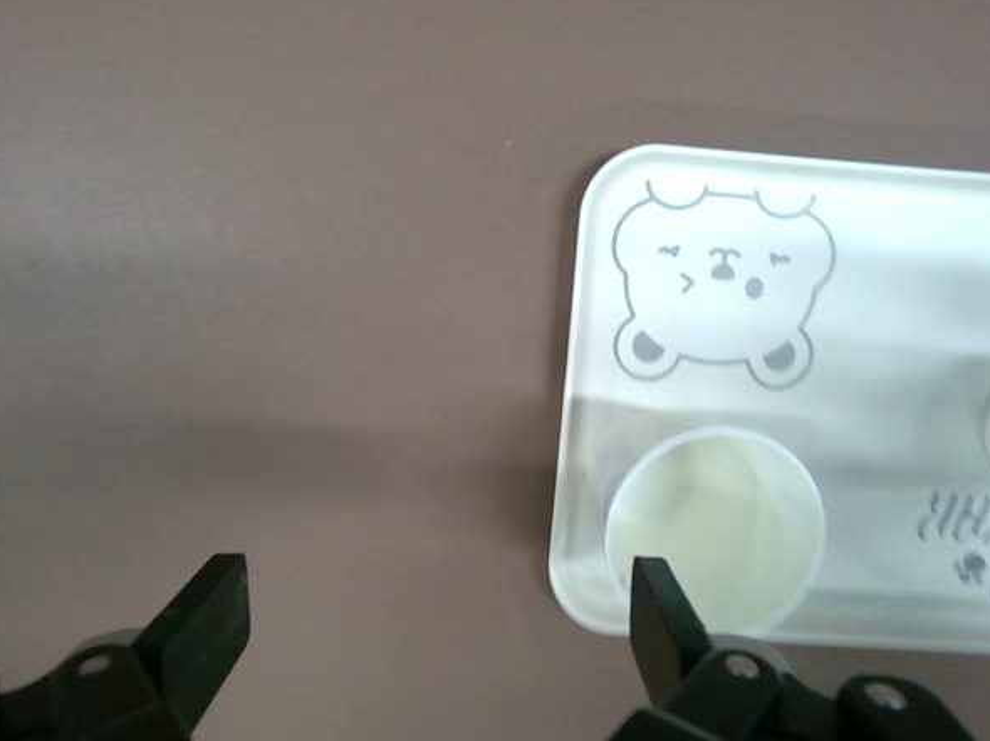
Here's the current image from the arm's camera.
For someone standing behind the camera and looking the same way, is the cup to their right or left? Answer: right
Would the cup sit on the right once the photo is rotated through 180 degrees? Answer: no
